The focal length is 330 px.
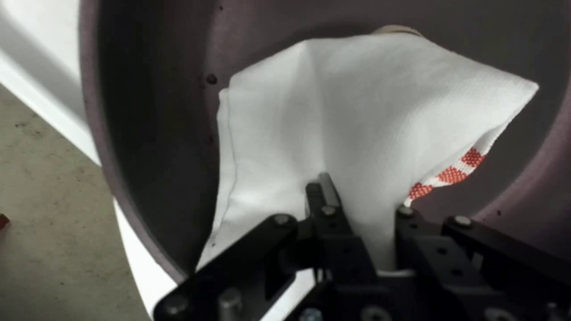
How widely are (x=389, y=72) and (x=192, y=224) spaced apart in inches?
5.31

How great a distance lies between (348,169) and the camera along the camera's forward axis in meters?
0.142

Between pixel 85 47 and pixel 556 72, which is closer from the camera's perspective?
pixel 85 47

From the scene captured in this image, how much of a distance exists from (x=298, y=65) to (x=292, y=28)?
0.138ft

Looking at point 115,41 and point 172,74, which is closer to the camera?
point 115,41

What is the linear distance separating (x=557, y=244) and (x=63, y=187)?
1.049m

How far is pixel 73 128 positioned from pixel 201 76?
0.248 ft

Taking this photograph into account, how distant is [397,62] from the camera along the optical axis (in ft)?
0.473

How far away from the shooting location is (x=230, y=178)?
0.174 meters

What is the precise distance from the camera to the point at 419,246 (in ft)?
0.322

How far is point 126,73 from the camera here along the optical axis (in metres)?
0.160

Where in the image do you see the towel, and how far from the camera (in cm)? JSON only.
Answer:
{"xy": [357, 102], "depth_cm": 14.7}

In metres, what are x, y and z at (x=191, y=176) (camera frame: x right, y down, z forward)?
(-0.057, 0.009, 0.196)

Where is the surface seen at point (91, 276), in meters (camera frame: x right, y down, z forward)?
(-0.593, 0.353, 0.999)

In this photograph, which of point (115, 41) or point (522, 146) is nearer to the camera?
point (115, 41)

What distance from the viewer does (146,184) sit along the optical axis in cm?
17.1

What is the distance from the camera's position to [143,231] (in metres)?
0.165

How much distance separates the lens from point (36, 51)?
0.184 metres
